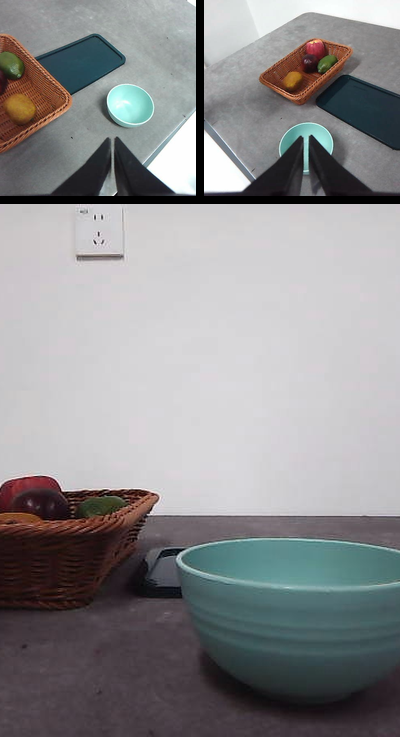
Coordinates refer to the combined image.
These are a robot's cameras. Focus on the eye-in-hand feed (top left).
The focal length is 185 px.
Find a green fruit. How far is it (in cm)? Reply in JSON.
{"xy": [9, 65], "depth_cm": 44.2}
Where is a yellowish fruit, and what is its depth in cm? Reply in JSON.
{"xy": [19, 107], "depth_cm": 39.1}
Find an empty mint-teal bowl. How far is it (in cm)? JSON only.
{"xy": [130, 104], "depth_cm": 51.5}
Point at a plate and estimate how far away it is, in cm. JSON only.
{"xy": [81, 61], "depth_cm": 57.3}
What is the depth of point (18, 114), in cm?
38.8
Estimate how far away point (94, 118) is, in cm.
47.2
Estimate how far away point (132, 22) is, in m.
0.753
